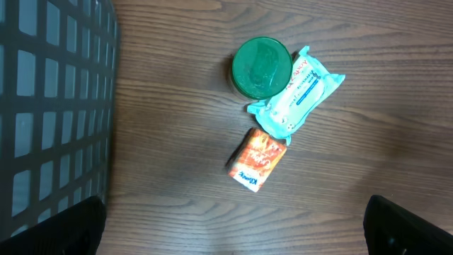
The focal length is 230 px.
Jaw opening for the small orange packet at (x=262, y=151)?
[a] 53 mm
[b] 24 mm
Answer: a
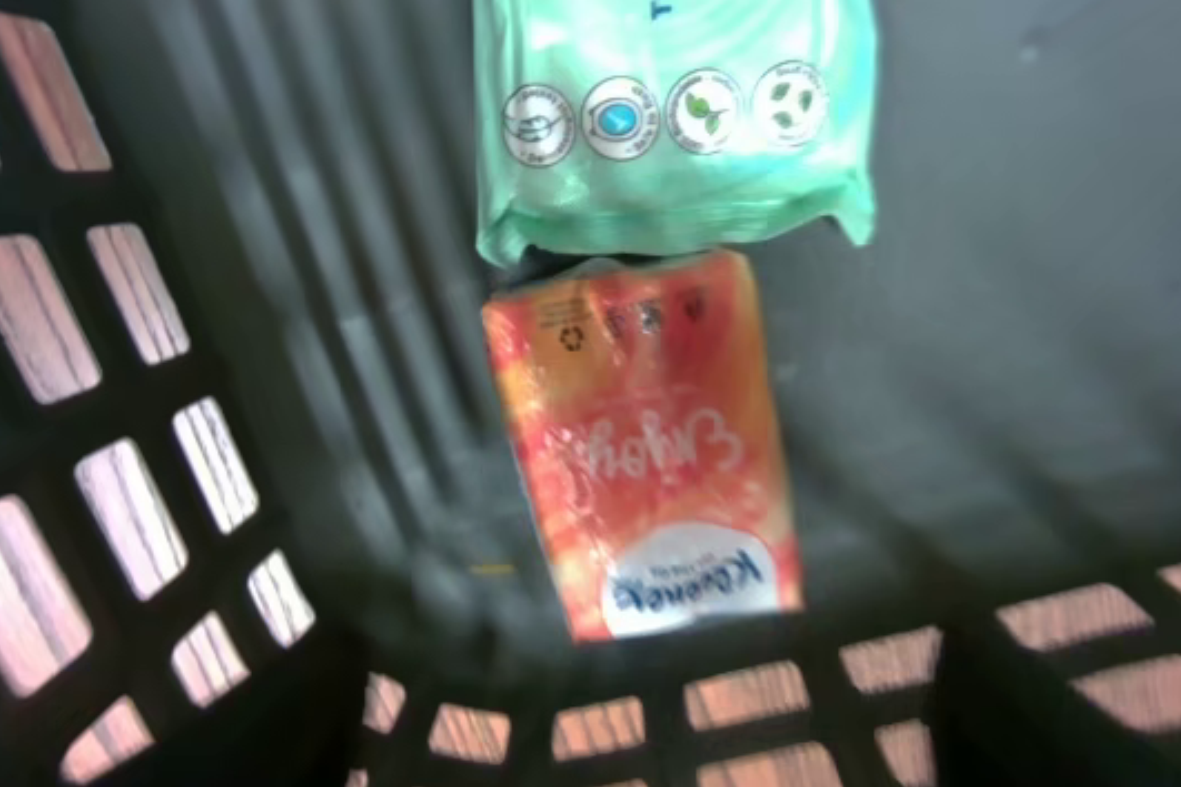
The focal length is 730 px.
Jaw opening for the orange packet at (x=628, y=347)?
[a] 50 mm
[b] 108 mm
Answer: a
